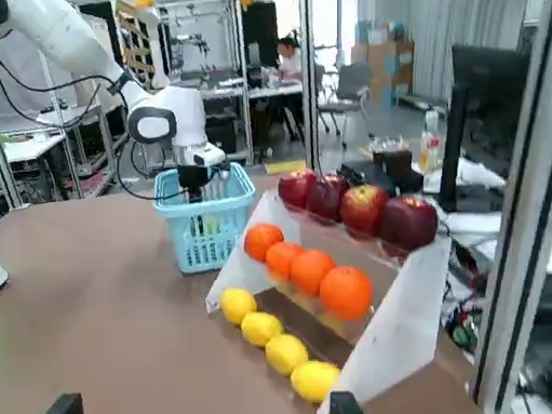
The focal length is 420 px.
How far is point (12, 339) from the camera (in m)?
0.822
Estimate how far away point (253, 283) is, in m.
0.844
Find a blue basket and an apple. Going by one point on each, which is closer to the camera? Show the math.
Blue basket: at (206, 228), depth: about 93.2 cm
Apple: at (363, 202), depth: about 61.0 cm
Depths: 61.0 < 93.2
Closer to the camera: apple
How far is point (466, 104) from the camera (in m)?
1.127
